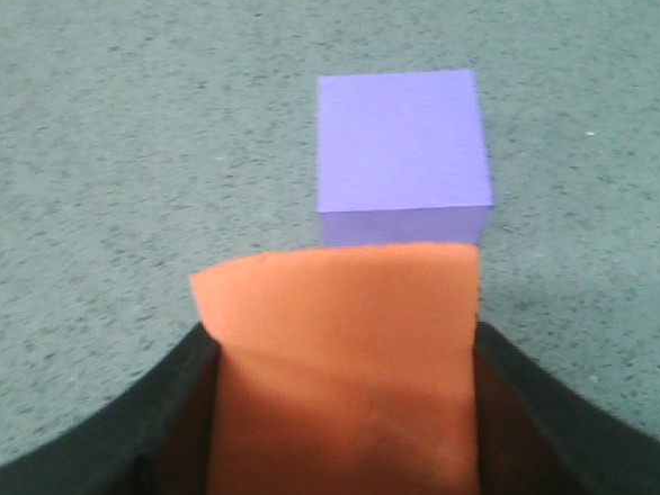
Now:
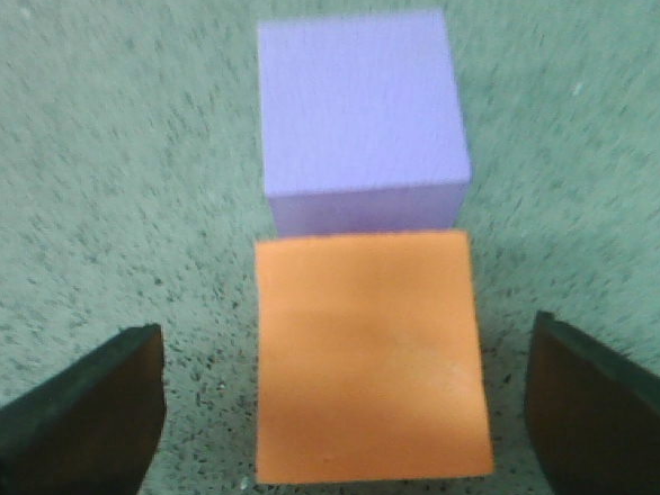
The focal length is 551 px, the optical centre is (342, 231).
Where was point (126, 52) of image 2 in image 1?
[199, 93]
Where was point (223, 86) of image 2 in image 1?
[280, 123]
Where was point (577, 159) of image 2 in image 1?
[588, 194]
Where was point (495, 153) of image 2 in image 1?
[515, 187]
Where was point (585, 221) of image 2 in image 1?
[594, 248]
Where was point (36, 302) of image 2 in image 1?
[118, 298]
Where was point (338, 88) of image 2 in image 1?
[383, 125]
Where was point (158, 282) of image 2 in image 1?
hidden
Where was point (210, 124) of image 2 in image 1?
[268, 155]
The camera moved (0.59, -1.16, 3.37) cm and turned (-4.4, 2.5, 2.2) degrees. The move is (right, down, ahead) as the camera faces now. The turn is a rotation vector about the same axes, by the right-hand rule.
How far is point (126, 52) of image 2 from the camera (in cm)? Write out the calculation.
Same point in image 1: (199, 93)
Lens distortion: small
Without the rotation = (199, 93) rotated by (4.4, -2.5, -2.2) degrees = (163, 51)
Shift in x = 163 − 126 = 37 px
Pixels from centre = 163 − 342 = -179 px
Depth = (focal length × move right − pixels from centre × move ahead) ÷ shift = (551 × 0.59 − (-179) × 3.37) ÷ 37 = (325.09 − (-603.23)) ÷ 37 = 928.32 ÷ 37 = 25.1 cm
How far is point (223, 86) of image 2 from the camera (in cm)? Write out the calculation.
Same point in image 1: (280, 123)
Lens distortion: small
Without the rotation = (280, 123) rotated by (4.4, -2.5, -2.2) degrees = (249, 81)
Shift in x = 249 − 223 = 26 px
Pixels from centre = 249 − 342 = -93 px
Depth = (focal length × move right − pixels from centre × move ahead) ÷ shift = (551 × 0.59 − (-93) × 3.37) ÷ 26 = (325.09 − (-313.41)) ÷ 26 = 638.5 ÷ 26 = 24.6 cm
